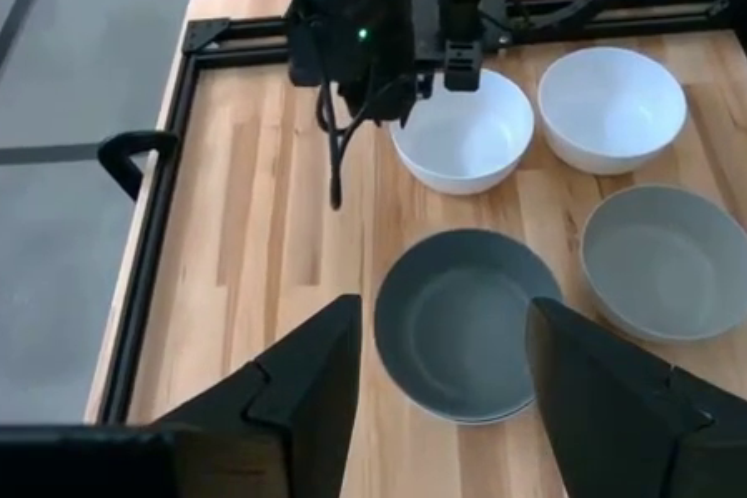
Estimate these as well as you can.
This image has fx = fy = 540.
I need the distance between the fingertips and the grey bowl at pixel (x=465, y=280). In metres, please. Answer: 0.40m
